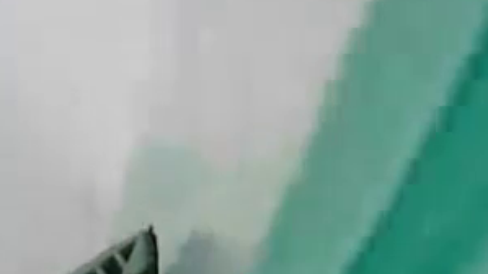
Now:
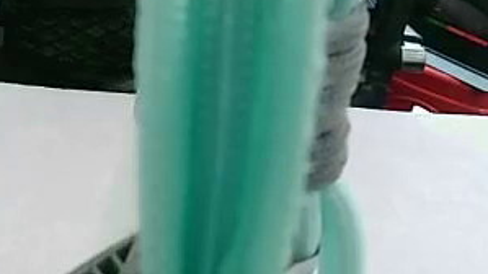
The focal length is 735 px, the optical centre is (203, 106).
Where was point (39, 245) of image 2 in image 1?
[111, 13]
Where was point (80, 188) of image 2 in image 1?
out of view
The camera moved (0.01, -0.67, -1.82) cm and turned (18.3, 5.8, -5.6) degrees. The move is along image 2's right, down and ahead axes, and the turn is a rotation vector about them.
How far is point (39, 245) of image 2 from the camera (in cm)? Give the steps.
Same point in image 1: (111, 13)
Lens distortion: small
With the camera's turn undone = (111, 13) rotated by (-18.3, -5.8, 5.6) degrees = (31, 238)
Shift in x = 31 − 39 = -8 px, too small to triangulate
Depth by eye ≈ 34.2 cm
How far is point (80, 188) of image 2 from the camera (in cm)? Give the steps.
Same point in image 1: out of view, so can't triangulate
Depth by eye ≈ 38.0 cm
